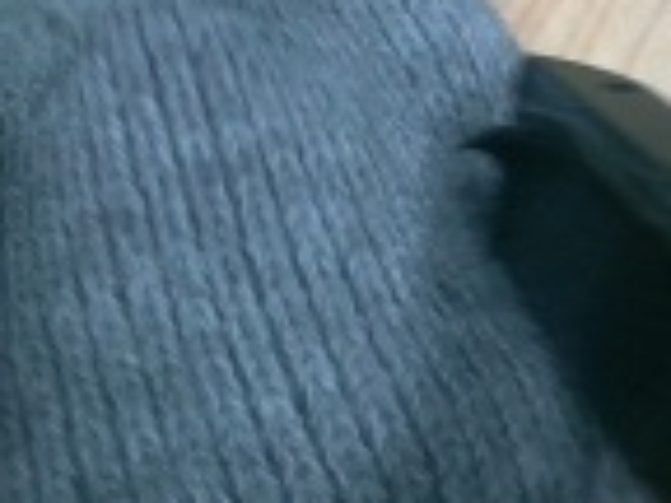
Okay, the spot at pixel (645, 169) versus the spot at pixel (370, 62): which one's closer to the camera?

the spot at pixel (645, 169)

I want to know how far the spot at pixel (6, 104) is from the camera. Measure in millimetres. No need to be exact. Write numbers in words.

one hundred three millimetres

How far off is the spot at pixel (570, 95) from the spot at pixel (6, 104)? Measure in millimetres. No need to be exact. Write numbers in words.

fifty-six millimetres

